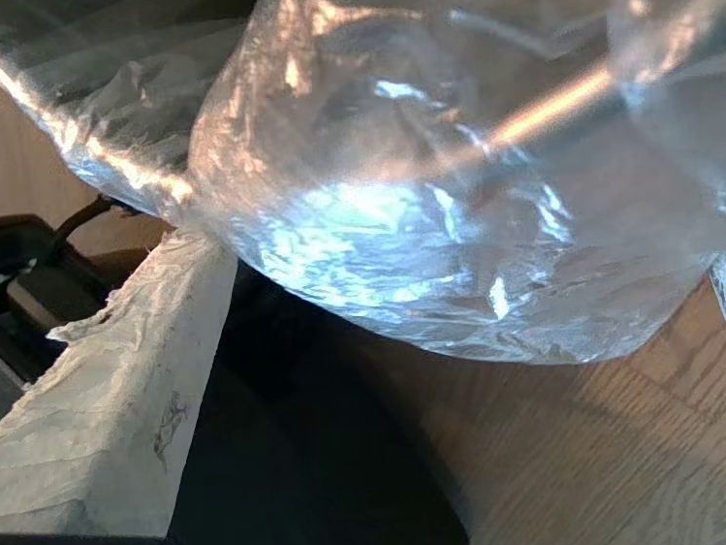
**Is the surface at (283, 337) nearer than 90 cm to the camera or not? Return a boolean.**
true

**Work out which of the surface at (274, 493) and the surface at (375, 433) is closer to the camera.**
the surface at (274, 493)

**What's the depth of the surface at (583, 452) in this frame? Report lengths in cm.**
about 43.7 cm

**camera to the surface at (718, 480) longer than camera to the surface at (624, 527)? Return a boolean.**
false

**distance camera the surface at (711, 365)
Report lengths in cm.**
about 35.5 cm

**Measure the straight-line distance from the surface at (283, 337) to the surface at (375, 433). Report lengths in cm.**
about 10.2 cm

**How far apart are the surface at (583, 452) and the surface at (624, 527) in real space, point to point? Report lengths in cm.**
about 6.3 cm

